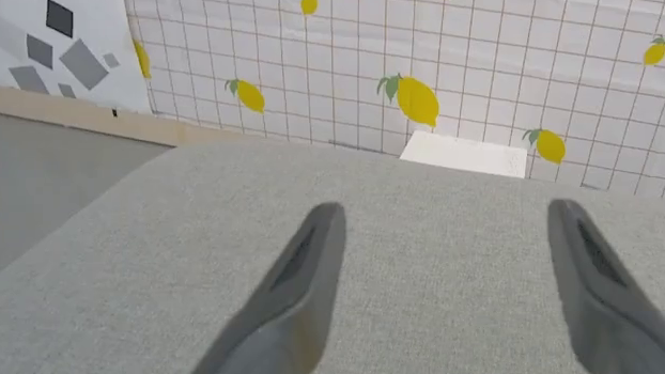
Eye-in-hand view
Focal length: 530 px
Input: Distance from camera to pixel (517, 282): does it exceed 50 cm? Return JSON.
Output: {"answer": false}
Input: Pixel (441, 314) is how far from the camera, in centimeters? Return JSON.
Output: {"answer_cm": 29.8}
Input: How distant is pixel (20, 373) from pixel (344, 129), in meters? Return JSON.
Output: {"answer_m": 0.795}
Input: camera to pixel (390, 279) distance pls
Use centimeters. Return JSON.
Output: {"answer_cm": 32.6}
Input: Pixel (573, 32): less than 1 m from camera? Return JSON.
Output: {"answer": true}
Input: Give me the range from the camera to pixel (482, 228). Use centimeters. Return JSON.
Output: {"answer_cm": 36.8}
